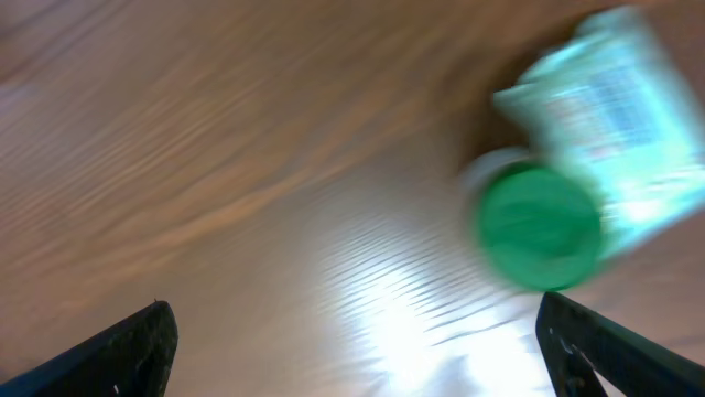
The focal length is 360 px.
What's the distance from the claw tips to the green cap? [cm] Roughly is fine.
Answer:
about 13 cm
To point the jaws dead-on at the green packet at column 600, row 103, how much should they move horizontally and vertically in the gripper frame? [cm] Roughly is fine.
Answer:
16 cm right / 3 cm up
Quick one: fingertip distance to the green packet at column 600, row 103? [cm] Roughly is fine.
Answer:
about 23 cm
